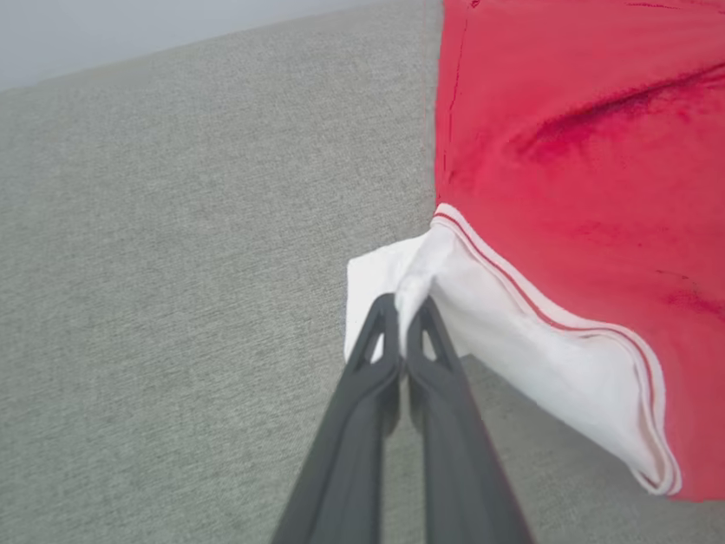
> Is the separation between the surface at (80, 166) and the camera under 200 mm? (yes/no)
No.
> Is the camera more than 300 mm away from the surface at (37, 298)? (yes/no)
No.
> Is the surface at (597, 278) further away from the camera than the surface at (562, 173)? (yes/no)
No.
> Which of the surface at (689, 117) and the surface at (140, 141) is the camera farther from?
The surface at (140, 141).
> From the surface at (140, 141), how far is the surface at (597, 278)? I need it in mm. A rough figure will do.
280 mm.
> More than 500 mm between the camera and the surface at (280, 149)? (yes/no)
No.
